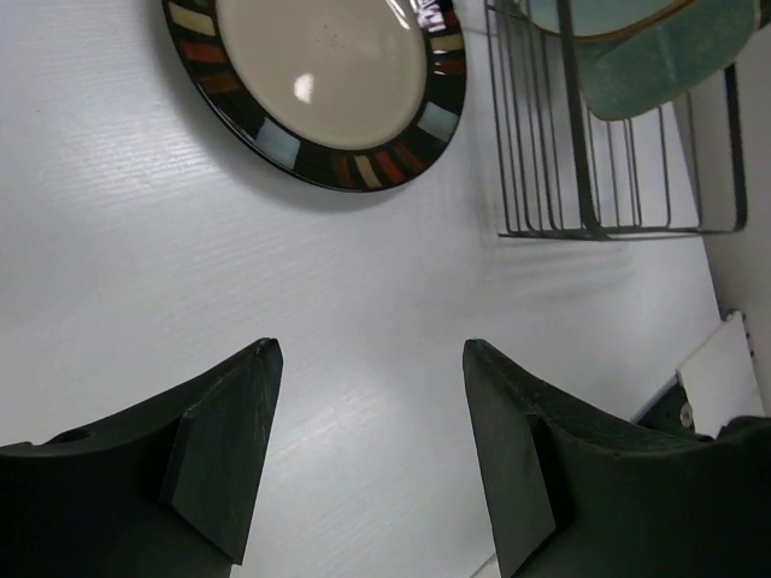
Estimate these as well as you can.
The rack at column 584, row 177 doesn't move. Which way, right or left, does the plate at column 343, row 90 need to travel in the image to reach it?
right
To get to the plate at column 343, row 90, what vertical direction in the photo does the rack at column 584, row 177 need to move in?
up
